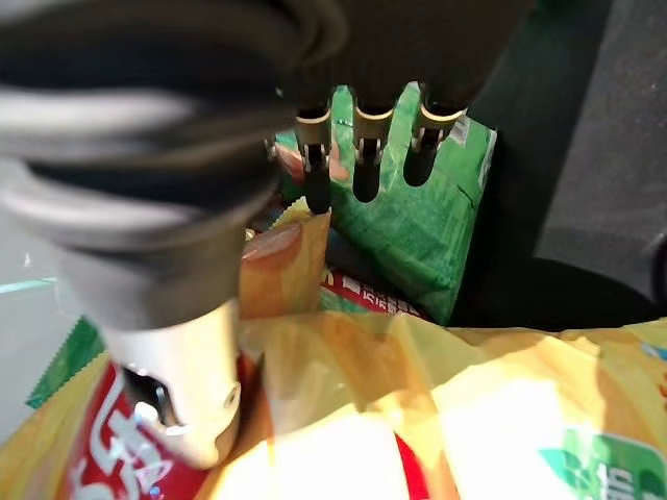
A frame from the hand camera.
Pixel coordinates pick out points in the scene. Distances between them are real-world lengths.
(1) What's the spatial distance between point (623,474) and point (603,477)?
Solution: 0.007 metres
(2) Could you figure out which of point (167,365) and point (603,477) is farther away?
Solution: point (603,477)
(3) Between point (344,60) and point (539,394), what's the distance?
Solution: 0.119 metres
(4) Roughly how far is point (217,276) from point (376,384) in the actual scene?
Solution: 0.069 metres
(5) Compare point (623,474) with point (344,60): which one is closer to the camera?
Solution: point (344,60)
